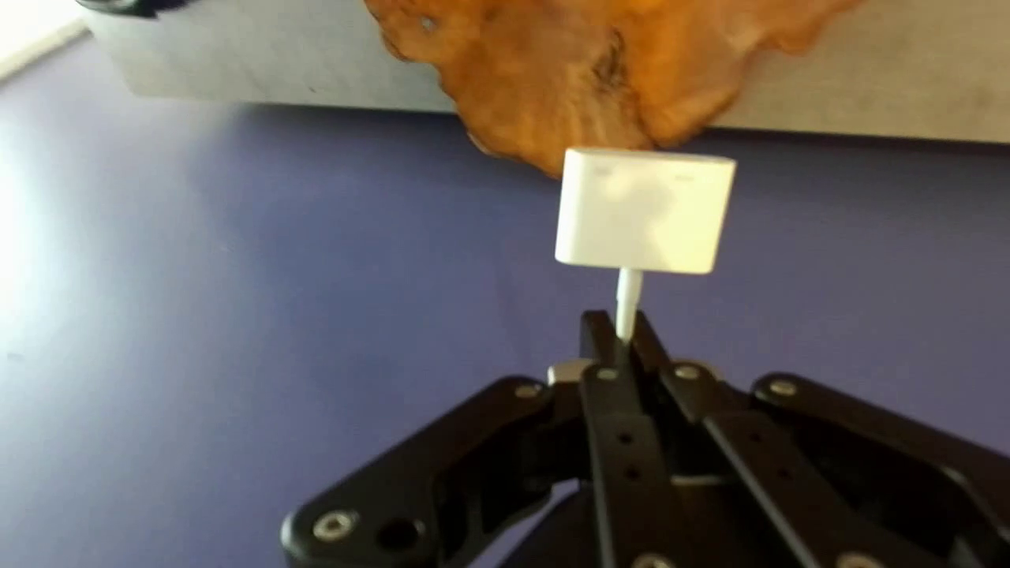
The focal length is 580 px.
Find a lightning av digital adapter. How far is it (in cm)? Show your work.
Pixel: (646, 211)
Edge pixels: (556, 240), (716, 256)
Span in pixels = sqrt((716 - 556)^2 + (256 - 240)^2) = 161 px
Physical span ≈ 3.6 cm
Distance from the camera = focal length * physical span / span in pixels = 580 * 3.6 / 161 = 13.0 cm
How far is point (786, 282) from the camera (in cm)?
29.2
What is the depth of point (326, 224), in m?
0.386
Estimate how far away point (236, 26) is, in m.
0.415
